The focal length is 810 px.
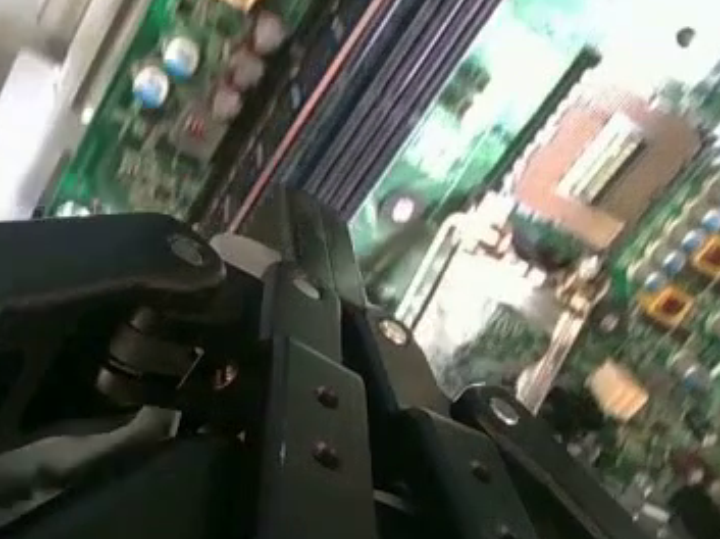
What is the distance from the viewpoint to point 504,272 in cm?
22.2

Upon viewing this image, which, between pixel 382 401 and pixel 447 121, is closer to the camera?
pixel 382 401

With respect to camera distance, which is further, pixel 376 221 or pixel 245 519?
pixel 376 221

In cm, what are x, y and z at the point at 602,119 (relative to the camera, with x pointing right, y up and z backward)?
(6.0, 3.8, -20.8)

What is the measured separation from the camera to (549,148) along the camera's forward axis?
0.21 m

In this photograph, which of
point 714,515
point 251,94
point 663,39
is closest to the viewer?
point 251,94

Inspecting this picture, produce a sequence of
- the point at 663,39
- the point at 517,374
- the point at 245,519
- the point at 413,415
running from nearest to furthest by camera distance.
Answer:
1. the point at 245,519
2. the point at 413,415
3. the point at 663,39
4. the point at 517,374

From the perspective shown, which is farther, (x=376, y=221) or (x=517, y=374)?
(x=517, y=374)

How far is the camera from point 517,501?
92 mm

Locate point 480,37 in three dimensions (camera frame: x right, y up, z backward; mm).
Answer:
(28, 55, -193)

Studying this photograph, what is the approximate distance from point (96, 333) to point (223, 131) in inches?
3.77

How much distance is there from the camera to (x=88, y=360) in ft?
0.33

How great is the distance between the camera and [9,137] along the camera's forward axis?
18.9 centimetres

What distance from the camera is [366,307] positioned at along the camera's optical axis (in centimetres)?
12.9

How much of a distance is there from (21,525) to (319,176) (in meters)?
0.14

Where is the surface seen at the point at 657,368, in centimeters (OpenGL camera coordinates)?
(9.0, -3.0, -25.6)

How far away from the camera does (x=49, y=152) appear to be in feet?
0.64

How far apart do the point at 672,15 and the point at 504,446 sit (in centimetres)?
13.4

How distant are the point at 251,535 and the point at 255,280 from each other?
5.6 cm

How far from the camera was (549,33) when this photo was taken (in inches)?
7.70

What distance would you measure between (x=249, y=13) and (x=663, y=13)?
0.324 ft

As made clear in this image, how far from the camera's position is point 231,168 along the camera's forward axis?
0.616ft

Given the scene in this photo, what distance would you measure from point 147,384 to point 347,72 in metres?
0.10
